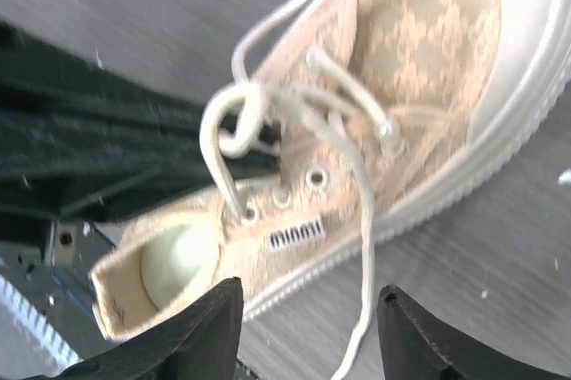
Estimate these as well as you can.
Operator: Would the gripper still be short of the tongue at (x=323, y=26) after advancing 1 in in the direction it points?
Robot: Yep
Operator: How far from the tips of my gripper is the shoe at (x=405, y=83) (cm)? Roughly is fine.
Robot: 9 cm
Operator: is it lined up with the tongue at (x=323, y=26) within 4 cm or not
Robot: Nope
